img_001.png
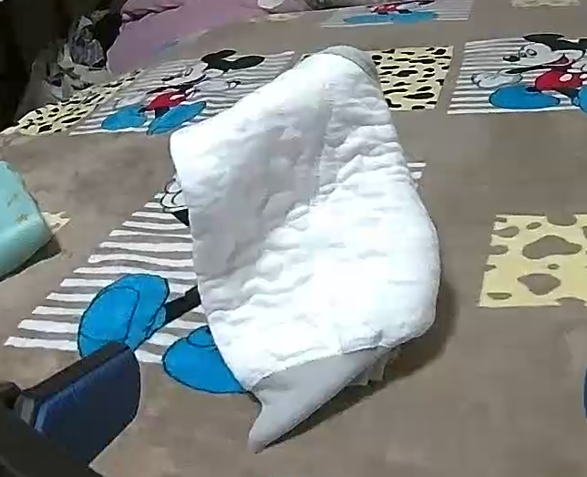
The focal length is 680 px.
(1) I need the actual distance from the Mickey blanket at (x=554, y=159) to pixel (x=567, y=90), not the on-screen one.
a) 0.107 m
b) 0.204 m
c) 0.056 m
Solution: b
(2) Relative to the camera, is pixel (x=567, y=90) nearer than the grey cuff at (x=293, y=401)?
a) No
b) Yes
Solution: a
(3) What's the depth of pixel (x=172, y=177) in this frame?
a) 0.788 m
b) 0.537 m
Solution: a
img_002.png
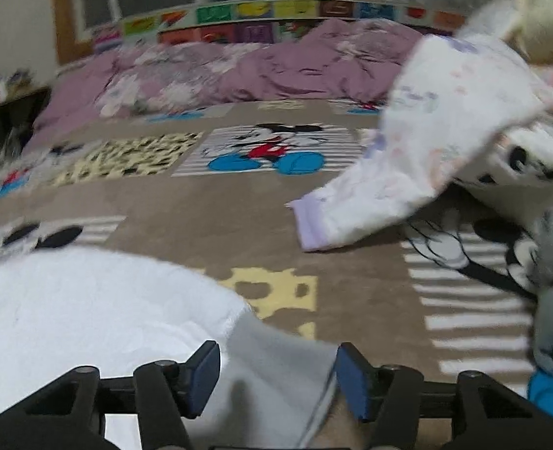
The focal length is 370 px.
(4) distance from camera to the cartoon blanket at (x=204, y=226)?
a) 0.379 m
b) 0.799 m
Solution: a
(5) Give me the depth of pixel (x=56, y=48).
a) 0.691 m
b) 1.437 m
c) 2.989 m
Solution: b
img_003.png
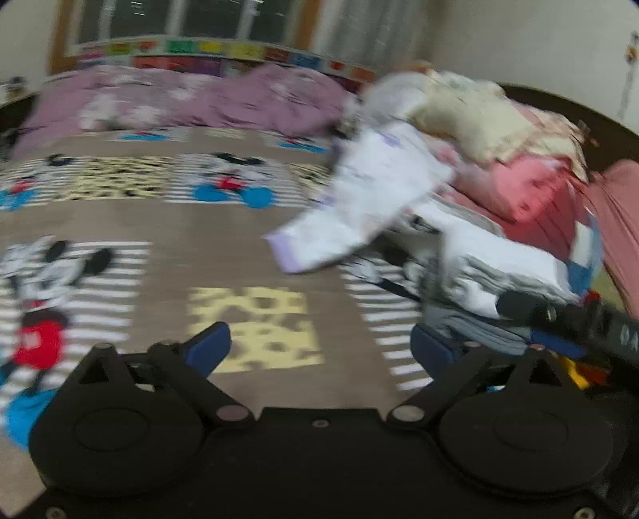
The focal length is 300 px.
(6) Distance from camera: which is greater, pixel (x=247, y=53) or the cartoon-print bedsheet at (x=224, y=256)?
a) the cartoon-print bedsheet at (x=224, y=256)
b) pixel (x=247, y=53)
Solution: b
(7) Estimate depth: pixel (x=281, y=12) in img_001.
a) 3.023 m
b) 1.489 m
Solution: b
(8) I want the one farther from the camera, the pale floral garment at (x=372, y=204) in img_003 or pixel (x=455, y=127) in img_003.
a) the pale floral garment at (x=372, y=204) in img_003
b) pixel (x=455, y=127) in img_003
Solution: b
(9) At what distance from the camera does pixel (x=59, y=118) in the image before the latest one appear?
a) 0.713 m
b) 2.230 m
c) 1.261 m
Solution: c
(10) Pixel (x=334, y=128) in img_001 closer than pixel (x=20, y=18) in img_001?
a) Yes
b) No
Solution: a
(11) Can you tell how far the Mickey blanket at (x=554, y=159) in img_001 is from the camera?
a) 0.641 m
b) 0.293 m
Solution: a
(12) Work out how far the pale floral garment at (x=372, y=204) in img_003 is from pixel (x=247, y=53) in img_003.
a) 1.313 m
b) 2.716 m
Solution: a
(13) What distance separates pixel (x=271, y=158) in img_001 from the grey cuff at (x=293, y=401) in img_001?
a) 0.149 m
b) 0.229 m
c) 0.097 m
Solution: a
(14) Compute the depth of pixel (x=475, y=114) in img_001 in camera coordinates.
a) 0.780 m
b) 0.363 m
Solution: a
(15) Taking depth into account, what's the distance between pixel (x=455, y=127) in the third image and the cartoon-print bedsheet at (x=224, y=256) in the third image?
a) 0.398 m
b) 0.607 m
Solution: b
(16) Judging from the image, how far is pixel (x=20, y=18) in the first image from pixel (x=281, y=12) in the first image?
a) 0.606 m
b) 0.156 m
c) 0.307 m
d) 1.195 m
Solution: d
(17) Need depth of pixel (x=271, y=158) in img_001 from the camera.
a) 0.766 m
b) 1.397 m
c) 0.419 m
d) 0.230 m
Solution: c
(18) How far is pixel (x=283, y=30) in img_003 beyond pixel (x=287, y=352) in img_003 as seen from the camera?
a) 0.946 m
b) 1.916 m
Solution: a
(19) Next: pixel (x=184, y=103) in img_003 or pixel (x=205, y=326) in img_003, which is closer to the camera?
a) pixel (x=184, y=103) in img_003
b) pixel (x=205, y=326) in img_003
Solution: b
